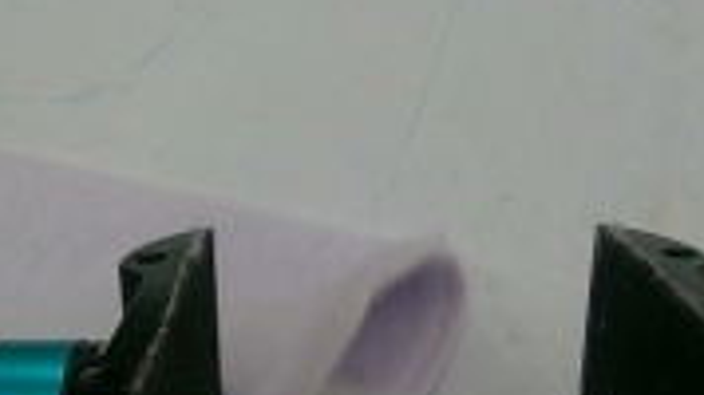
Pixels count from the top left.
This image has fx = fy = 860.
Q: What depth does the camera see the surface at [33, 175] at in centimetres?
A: 20.8cm, roughly.
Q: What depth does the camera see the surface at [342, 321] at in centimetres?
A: 16.3cm, roughly.
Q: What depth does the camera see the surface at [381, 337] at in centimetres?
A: 16.5cm, roughly.
